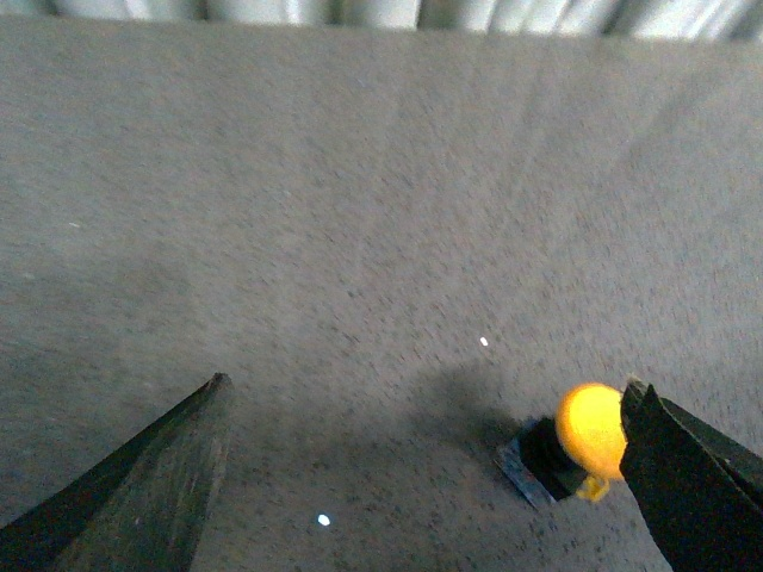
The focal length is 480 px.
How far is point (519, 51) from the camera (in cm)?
52.6
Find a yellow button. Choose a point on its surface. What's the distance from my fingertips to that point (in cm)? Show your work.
Where the fingertips would meet: at (422, 393), depth ≈ 10.2 cm
Yellow button: at (589, 426), depth ≈ 18.4 cm
Ahead = object depth - fingertip depth = 18.4 - 10.2 = 8.2 cm
Right of the fingertips ≈ 7.2 cm
Down from the fingertips ≈ 3.0 cm
Straight-line distance = √(ahead² + right² + down²) = √(8.2² + 7.2² + 3.0²) = 11.3 cm
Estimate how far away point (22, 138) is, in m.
0.33
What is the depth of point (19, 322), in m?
0.25
